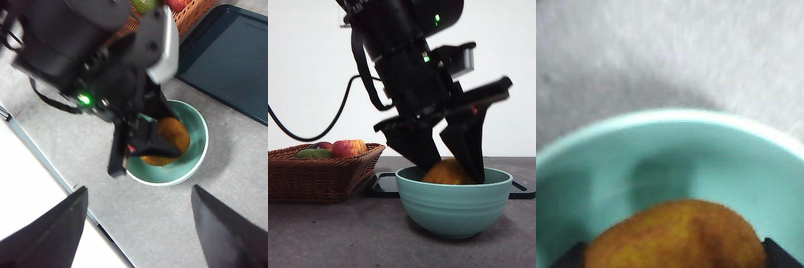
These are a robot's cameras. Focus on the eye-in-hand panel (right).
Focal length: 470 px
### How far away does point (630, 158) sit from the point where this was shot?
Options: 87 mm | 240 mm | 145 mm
145 mm

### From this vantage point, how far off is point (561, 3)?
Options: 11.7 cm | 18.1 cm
18.1 cm

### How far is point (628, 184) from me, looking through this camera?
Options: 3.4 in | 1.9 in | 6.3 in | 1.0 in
6.3 in

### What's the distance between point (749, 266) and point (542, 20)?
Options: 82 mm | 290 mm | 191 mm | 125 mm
125 mm

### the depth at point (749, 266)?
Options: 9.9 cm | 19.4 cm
9.9 cm

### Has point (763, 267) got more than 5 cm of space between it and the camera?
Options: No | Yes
Yes

